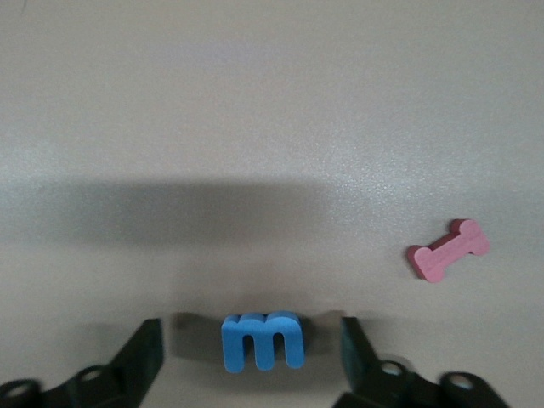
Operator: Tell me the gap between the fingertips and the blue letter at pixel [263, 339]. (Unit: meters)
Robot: 0.019 meters
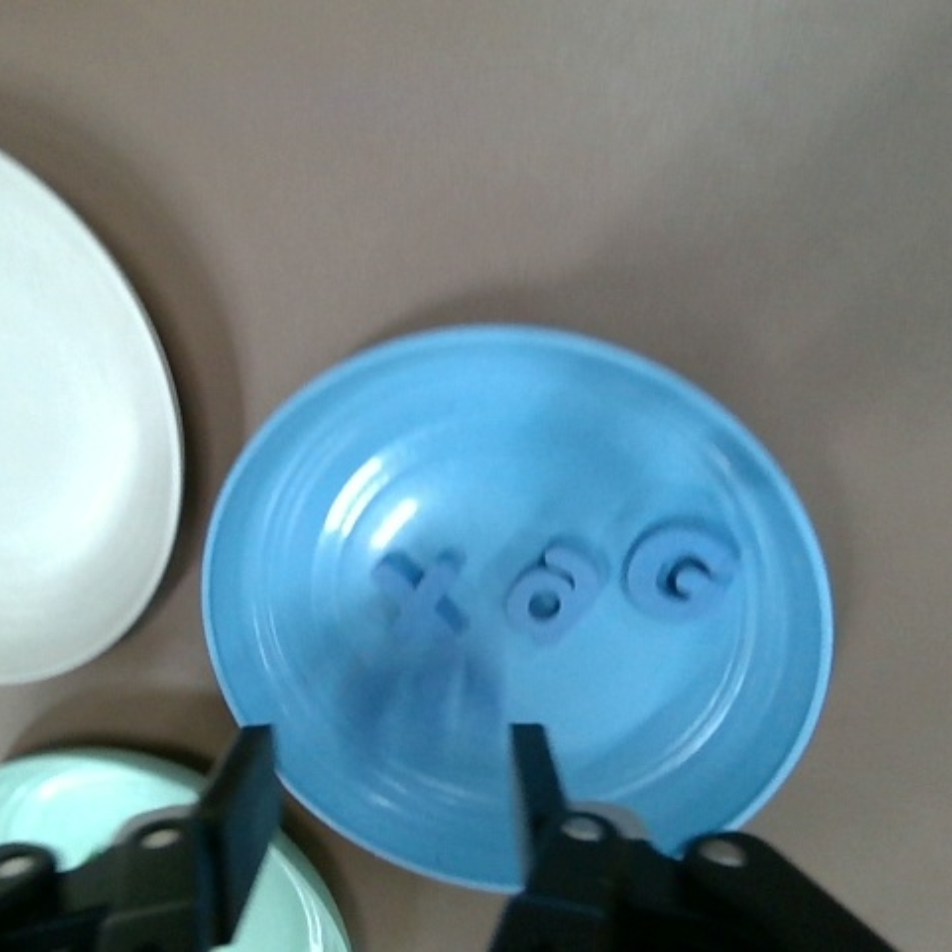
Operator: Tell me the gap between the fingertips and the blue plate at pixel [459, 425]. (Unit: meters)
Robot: 0.113 meters
